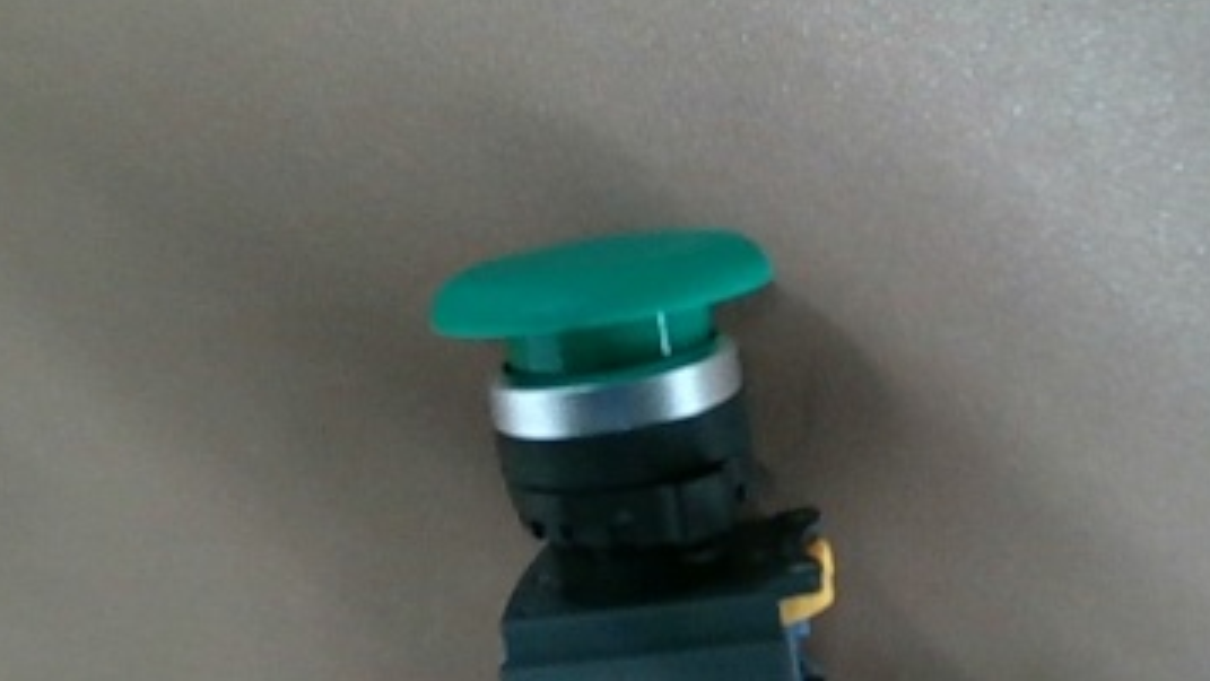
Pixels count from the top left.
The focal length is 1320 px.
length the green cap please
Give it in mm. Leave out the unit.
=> 36
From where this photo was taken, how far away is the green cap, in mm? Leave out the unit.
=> 135
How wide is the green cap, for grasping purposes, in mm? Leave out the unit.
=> 14
